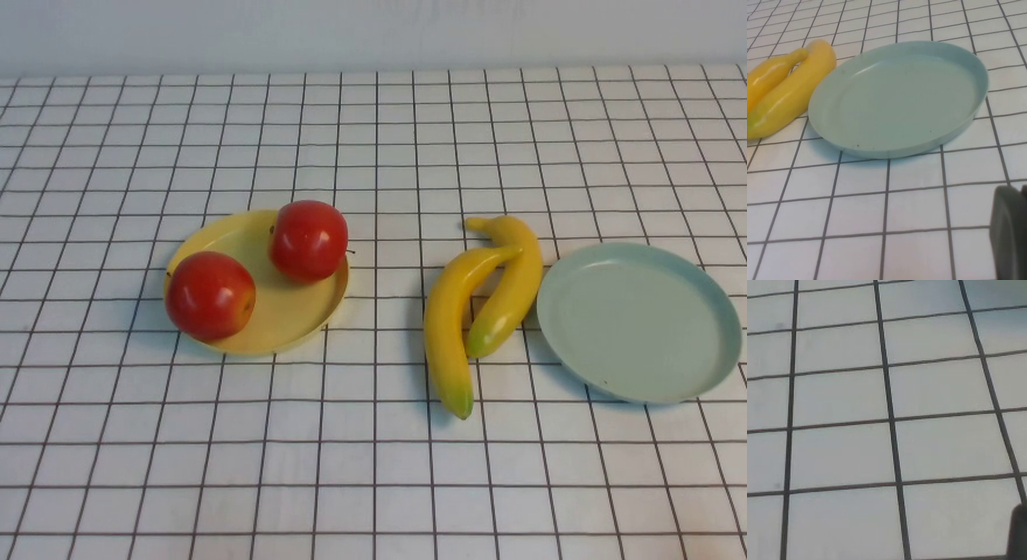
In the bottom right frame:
Q1. In this picture, how far from the camera is the surface at (971, 522) in centimeters? Roughly is fine. Tell me briefly.
A1. About 28 cm from the camera.

Q2. How far is the surface at (994, 307) from the surface at (998, 493) in centimeters? Roughly is fine. Tell me briefly.
A2. Somewhere around 13 cm.

Q3. Of the surface at (994, 307) and the surface at (978, 423), which has the smaller depth? Answer in a sentence.
A3. I'd say the surface at (978, 423).

Q4. Depth reading at the surface at (998, 493) in centimeters? Roughly is fine. Answer in a sentence.
A4. It's 29 cm away.

Q5. What's the z-distance of the surface at (843, 363) from the camera in centimeters? Roughly is fine. Tell me briefly.
A5. Depth: 36 cm.

Q6. Please report the distance between the lens and the surface at (941, 487). Report lengths in centimeters. Roughly is fine. Tell me briefly.
A6. 29 cm or so.

